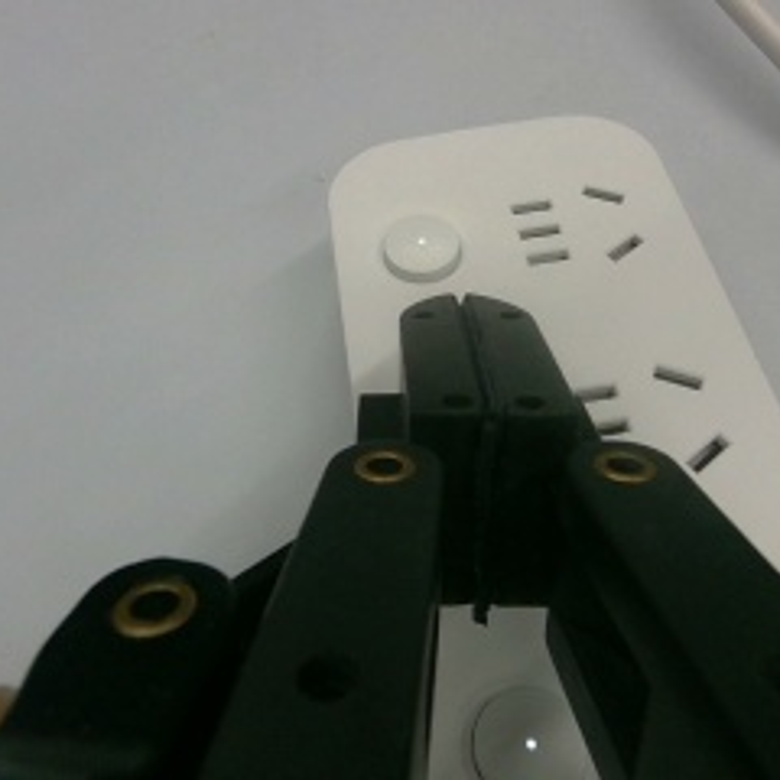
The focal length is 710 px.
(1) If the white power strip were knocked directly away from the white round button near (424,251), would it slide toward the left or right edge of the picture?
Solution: Right
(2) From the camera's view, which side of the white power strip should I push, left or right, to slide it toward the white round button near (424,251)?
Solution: Right
